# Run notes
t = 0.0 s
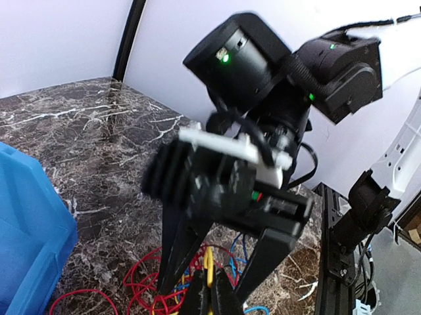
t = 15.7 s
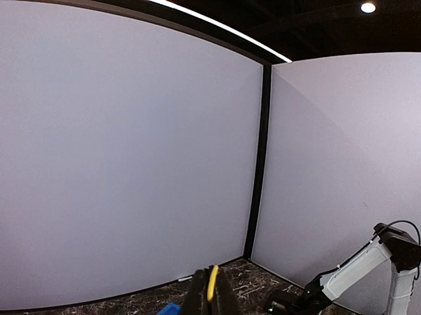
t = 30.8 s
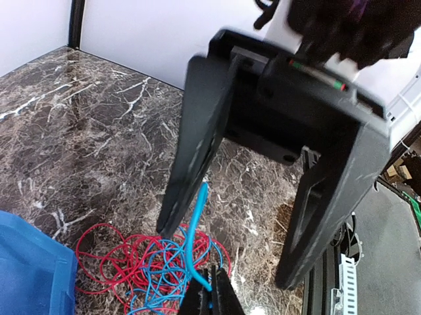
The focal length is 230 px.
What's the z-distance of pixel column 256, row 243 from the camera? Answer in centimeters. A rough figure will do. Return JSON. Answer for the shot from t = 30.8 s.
{"estimate_cm": 30}

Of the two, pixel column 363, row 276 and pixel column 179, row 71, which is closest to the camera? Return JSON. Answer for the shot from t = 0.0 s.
{"estimate": "pixel column 363, row 276"}

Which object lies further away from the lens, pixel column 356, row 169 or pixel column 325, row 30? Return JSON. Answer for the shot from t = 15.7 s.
{"estimate": "pixel column 325, row 30"}

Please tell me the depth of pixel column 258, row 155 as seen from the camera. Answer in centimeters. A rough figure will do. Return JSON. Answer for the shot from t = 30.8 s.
{"estimate_cm": 44}

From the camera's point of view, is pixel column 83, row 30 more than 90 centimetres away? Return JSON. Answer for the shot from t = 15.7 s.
{"estimate": false}

